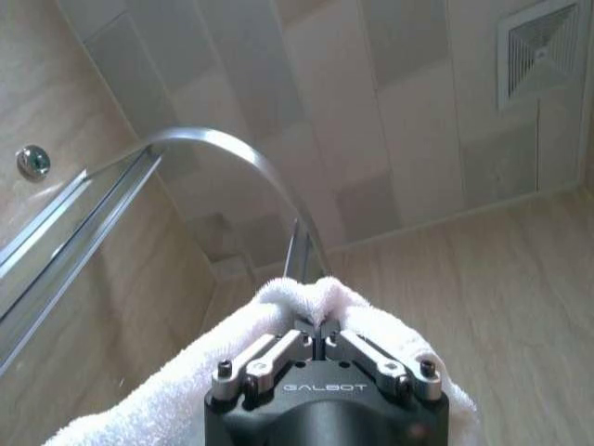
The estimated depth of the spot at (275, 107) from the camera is 1.171 m.
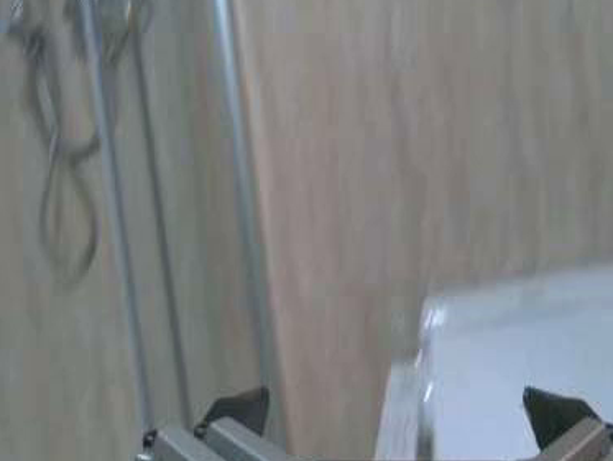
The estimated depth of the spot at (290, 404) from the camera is 1.122 m.
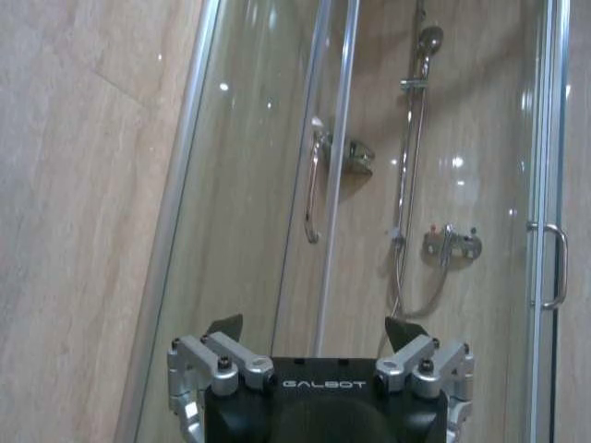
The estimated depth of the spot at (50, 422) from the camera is 0.512 m.
